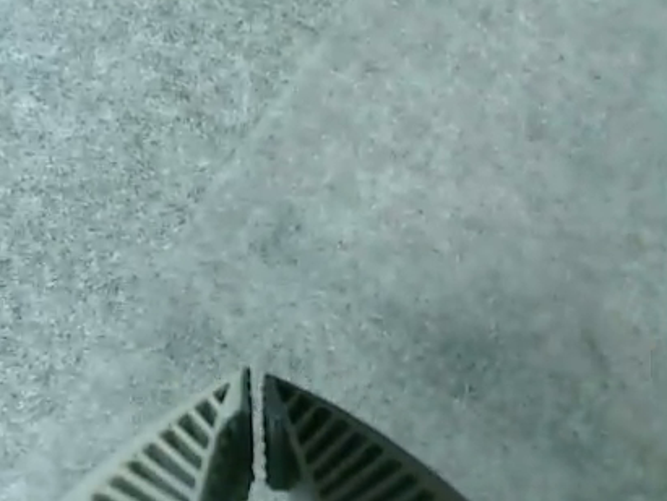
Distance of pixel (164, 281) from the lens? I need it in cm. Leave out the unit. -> 22.9
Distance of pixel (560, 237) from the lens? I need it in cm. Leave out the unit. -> 24.2
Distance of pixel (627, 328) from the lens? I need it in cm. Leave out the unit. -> 23.8
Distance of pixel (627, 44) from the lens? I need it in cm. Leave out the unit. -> 25.5
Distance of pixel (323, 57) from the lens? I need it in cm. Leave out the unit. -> 24.6
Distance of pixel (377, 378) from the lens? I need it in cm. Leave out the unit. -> 22.9
